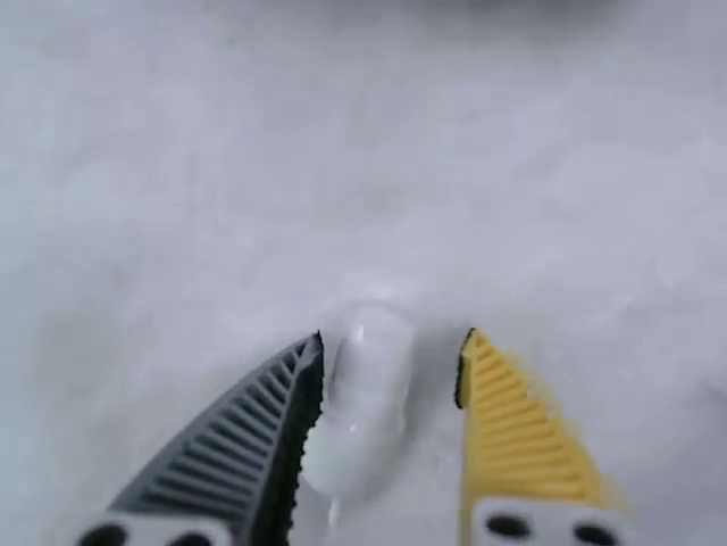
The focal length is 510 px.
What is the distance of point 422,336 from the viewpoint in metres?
0.13

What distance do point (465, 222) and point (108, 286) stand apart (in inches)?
3.33

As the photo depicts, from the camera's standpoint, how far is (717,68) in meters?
0.12

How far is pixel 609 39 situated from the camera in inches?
4.38

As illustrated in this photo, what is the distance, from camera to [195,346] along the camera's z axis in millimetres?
126

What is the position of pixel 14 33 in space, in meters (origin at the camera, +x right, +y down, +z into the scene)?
(-0.068, -0.046, 0.098)

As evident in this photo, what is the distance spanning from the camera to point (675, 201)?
12.7 centimetres

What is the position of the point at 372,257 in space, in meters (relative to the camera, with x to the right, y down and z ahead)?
(0.002, -0.004, 0.124)

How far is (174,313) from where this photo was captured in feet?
0.40

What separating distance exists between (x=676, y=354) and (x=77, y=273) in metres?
0.16

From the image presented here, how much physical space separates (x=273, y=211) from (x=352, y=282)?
26mm

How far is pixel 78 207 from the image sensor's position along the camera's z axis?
0.11 meters

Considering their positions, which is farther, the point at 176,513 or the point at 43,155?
the point at 43,155

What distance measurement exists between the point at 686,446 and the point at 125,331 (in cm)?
16.2

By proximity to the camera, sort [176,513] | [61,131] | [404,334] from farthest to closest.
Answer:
1. [404,334]
2. [61,131]
3. [176,513]

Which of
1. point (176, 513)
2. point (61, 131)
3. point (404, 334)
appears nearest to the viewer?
point (176, 513)

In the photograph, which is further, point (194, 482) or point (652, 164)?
point (652, 164)

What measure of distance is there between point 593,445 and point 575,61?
0.11 m

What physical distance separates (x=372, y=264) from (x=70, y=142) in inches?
2.75

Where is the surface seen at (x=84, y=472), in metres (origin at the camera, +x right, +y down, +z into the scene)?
(-0.074, 0.052, 0.135)

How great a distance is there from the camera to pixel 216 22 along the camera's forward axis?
102mm

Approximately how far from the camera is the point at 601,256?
0.13 m
